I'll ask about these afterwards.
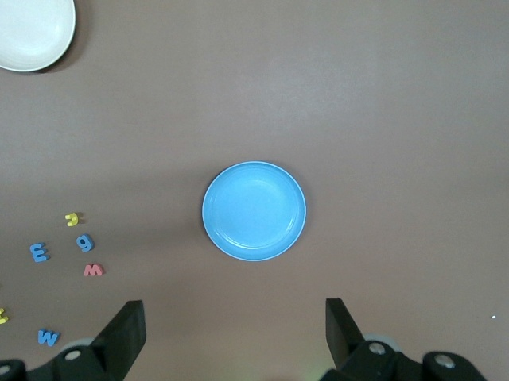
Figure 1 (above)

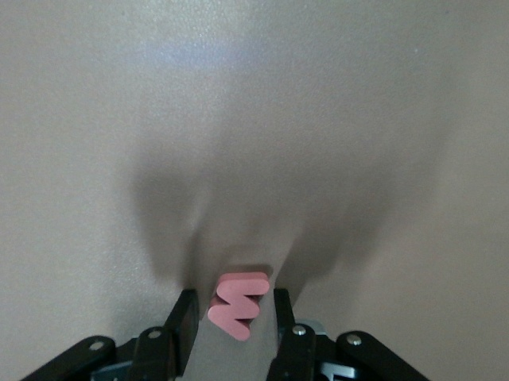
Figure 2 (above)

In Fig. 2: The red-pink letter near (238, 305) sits 5.8 in from the camera.
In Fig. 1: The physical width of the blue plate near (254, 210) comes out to 7.9 in.
